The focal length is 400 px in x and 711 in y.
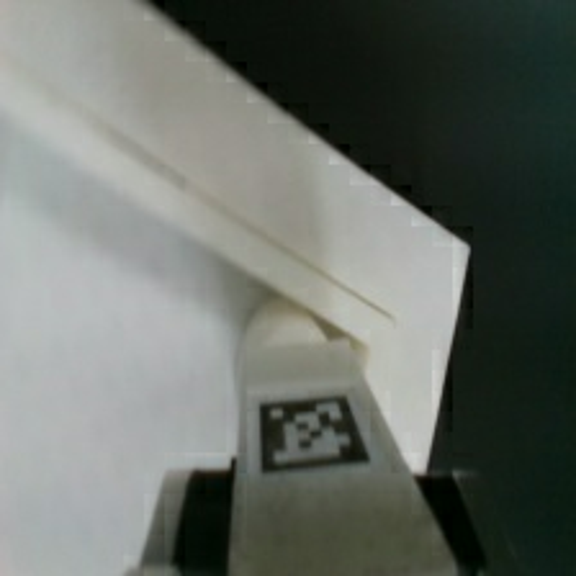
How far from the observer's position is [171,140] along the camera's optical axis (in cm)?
11.2

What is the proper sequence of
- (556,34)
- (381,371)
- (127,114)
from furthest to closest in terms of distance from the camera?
1. (556,34)
2. (381,371)
3. (127,114)

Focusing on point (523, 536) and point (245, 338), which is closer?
point (245, 338)

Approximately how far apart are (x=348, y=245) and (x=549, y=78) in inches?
3.98

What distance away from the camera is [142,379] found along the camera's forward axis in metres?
0.143

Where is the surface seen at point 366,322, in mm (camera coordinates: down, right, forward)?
(7, 23, 128)

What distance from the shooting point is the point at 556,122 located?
0.165 m

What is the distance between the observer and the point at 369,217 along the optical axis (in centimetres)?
12.5

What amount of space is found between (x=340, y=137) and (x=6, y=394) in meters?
0.124

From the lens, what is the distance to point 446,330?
5.24 inches

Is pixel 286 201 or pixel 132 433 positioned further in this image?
pixel 132 433

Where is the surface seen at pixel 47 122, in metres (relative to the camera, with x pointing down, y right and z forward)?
(-0.024, -0.064, 0.107)

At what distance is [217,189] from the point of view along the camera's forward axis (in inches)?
4.55

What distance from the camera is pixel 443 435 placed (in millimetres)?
167

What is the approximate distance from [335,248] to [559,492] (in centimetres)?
13.3

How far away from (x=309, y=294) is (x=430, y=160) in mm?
64

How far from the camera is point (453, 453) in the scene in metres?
0.169

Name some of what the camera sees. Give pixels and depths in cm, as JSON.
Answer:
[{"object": "leg", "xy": [284, 325], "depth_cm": 13.1}]
